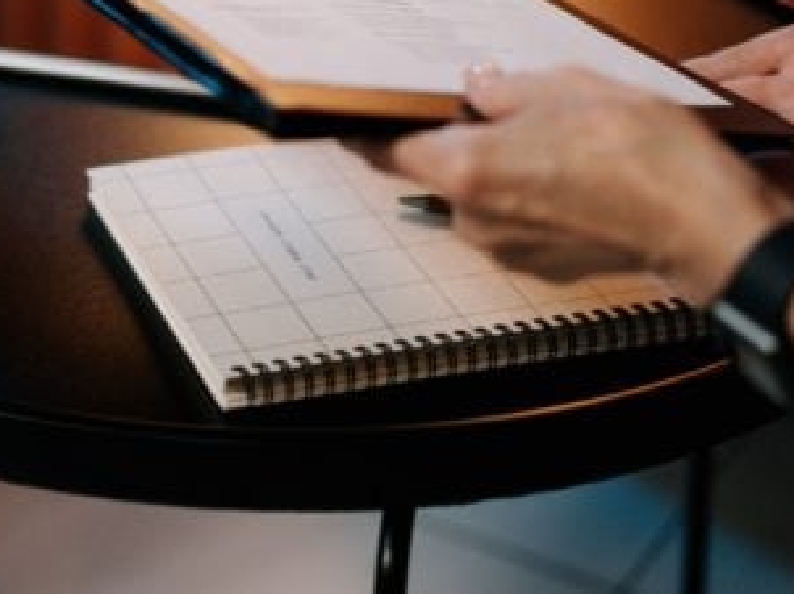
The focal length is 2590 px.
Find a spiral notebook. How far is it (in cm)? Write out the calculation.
Pixel: (343, 277)
Edges: (95, 214), (700, 335)
Apparent span = sqrt((700 - 95)^2 + (335 - 214)^2) = 617 px
Actual span: about 23.4 cm
Depth = focal length * actual span / apparent span = 2590 * 23.4 / 617 = 98.2 cm
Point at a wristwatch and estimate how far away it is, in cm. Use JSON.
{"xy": [774, 300], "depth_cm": 86.8}
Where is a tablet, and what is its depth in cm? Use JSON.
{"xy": [24, 27], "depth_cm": 123.7}
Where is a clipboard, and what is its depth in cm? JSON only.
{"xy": [198, 40], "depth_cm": 89.1}
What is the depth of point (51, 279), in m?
1.02
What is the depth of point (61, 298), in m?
1.01
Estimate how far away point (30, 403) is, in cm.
93.7
